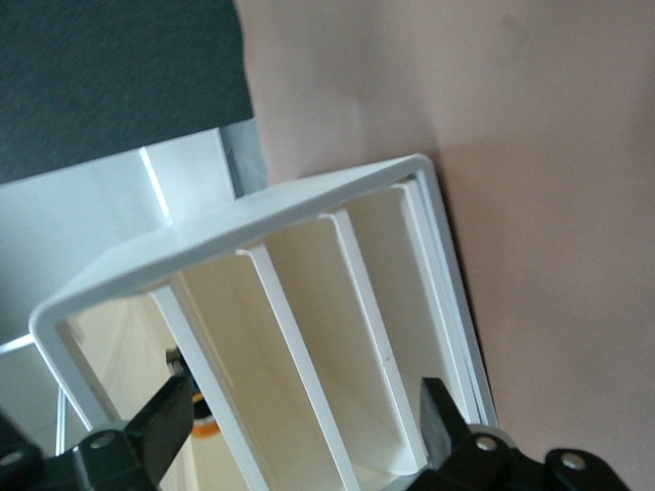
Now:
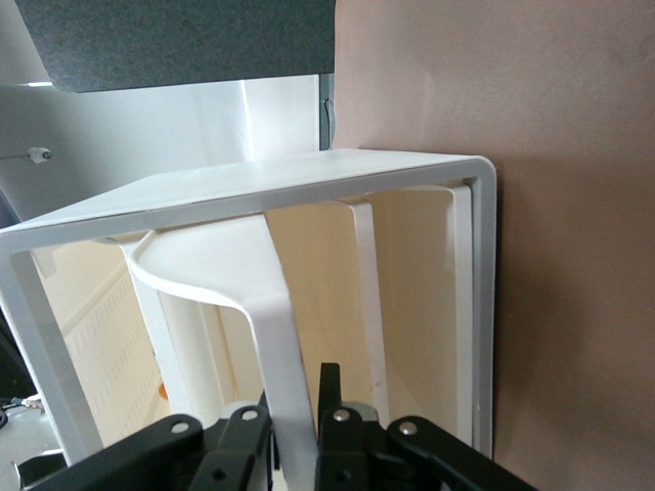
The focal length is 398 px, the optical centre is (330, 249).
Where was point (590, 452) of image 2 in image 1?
[562, 348]
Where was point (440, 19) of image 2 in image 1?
[354, 58]
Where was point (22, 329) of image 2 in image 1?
[76, 392]
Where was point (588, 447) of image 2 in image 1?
[560, 345]
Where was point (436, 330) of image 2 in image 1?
[418, 306]
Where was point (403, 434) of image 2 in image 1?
on the gripper
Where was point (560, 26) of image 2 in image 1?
[453, 49]
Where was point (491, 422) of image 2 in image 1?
[483, 366]
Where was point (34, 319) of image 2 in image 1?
[85, 380]
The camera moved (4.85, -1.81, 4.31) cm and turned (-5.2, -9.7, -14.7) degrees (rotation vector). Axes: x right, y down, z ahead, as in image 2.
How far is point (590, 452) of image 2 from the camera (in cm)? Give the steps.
Same point in image 1: (562, 348)
Lens distortion: small
Without the rotation = (562, 348) rotated by (5.2, 9.7, 14.7) degrees = (621, 389)
Shift in y = 389 - 452 = -63 px
Pixels from centre = 389 - 249 = 140 px
Depth = (focal length * move down - pixels from centre * move ahead) / shift = (398 * (-1.81) - 140 * 4.31) / (-63) = (-720.38 - 603.4) / (-63) = -1323.78 / (-63) = 21.0 cm
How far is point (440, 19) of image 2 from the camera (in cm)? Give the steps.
Same point in image 1: (354, 58)
Lens distortion: small
Without the rotation = (354, 58) rotated by (5.2, 9.7, 14.7) degrees = (483, 26)
Shift in x = 483 - 440 = 43 px
Pixels from centre = 483 - 330 = 153 px
Depth = (focal length * move right - pixels from centre * move ahead) / shift = (398 * 4.85 - 153 * 4.31) / 43 = (1930.3 - 659.43) / 43 = 1270.87 / 43 = 29.6 cm
